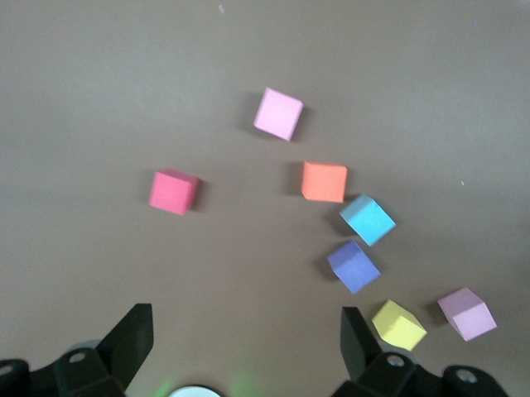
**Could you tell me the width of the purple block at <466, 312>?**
0.070 m.

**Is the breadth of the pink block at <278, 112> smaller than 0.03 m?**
No.

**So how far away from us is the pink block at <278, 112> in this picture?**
0.508 m.

